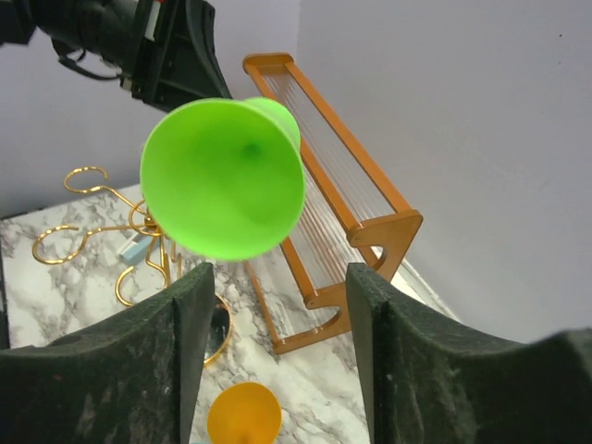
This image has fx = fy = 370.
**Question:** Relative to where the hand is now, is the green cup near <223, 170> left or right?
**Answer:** left

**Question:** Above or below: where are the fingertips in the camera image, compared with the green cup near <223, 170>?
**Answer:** below

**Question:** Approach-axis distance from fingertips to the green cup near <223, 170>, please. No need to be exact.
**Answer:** 7 cm

